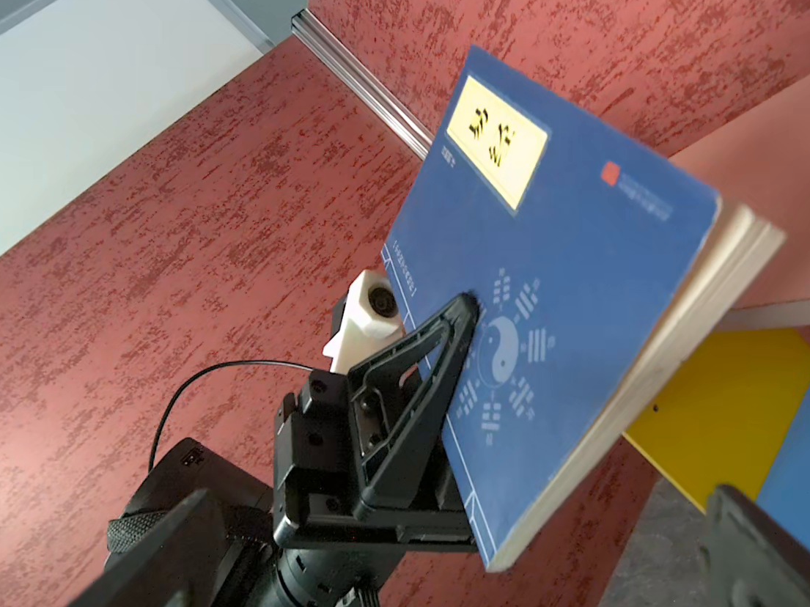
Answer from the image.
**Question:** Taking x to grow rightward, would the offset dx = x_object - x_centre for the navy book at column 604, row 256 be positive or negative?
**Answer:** positive

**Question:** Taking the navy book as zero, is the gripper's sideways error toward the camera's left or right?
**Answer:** left

